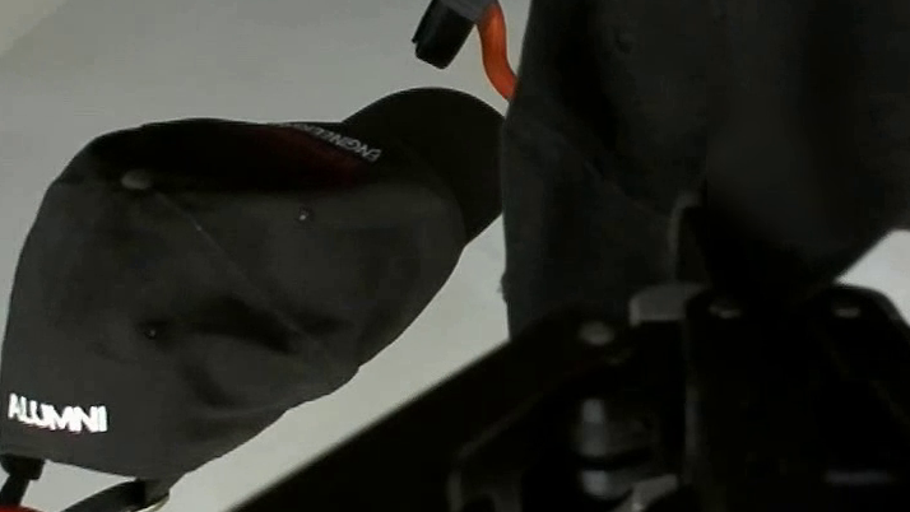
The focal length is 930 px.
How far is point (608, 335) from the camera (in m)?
0.120
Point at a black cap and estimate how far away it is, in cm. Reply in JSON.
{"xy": [242, 252], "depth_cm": 36.3}
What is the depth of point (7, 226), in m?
1.164
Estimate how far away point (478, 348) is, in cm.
87.8
